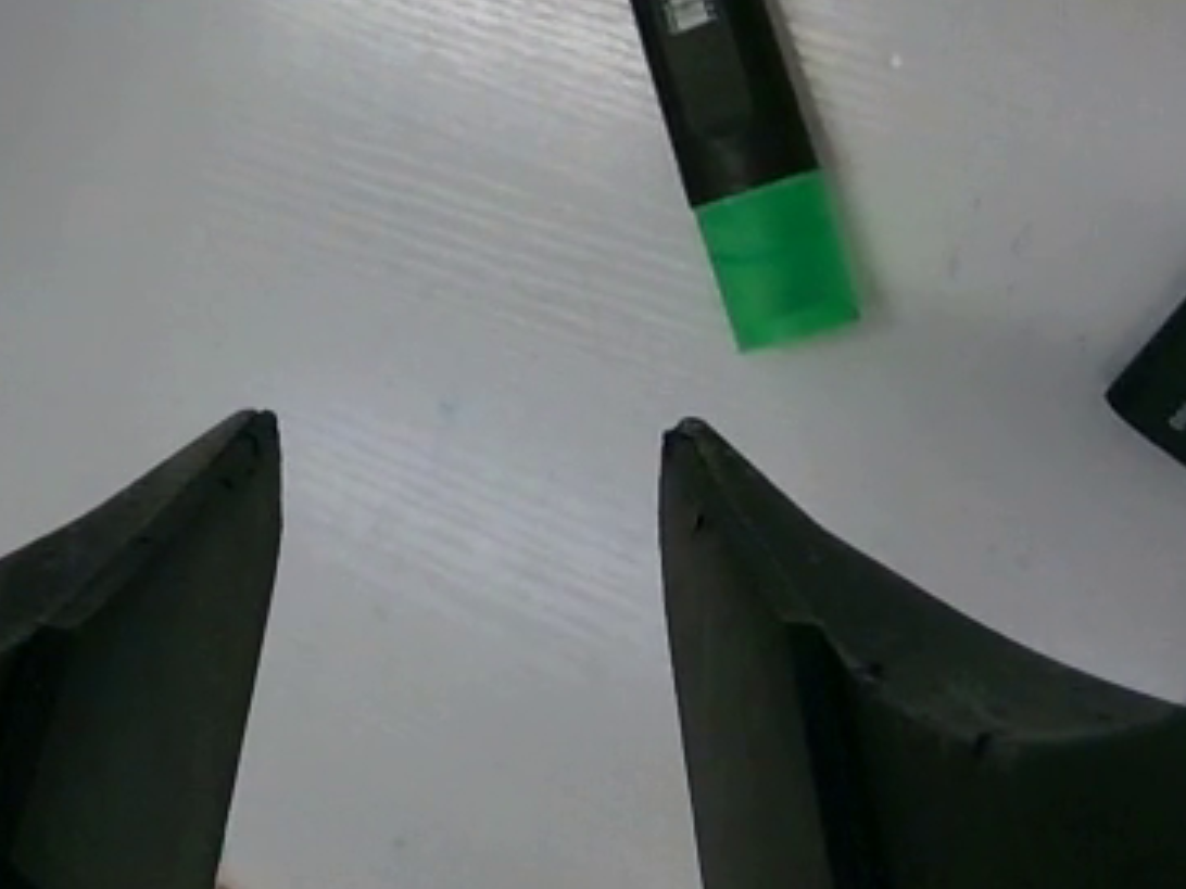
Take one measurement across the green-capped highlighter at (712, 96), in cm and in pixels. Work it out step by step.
Physical span ≈ 2.6 cm
Opposite edges: (663, 113), (787, 72)
Span in pixels = √((787 - 663)² + (113 - 72)²) = 131 px
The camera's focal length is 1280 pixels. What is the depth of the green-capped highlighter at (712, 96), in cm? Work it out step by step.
Depth = focal length × physical span / span in pixels = 1280 × 2.6 / 131 = 25.4 cm
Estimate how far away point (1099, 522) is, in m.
0.253
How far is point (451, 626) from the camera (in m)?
0.316
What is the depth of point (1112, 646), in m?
0.255
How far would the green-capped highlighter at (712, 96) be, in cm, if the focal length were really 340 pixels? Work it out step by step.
Depth = focal length × physical span / span in pixels = 340 × 2.6 / 131 = 6.7 cm
